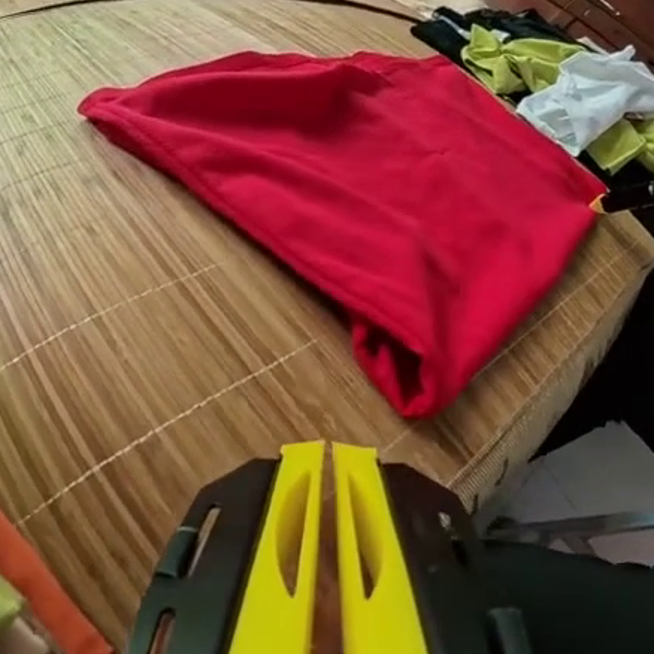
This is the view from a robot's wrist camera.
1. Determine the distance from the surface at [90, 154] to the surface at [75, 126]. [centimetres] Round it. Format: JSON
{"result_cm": 6}
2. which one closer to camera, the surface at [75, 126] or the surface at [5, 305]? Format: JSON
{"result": "surface at [5, 305]"}
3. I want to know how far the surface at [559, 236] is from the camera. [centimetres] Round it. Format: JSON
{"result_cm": 52}
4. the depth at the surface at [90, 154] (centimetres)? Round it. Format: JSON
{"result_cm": 33}
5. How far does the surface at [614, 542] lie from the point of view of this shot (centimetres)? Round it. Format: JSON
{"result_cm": 76}
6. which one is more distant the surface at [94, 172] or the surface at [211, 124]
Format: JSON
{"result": "surface at [211, 124]"}
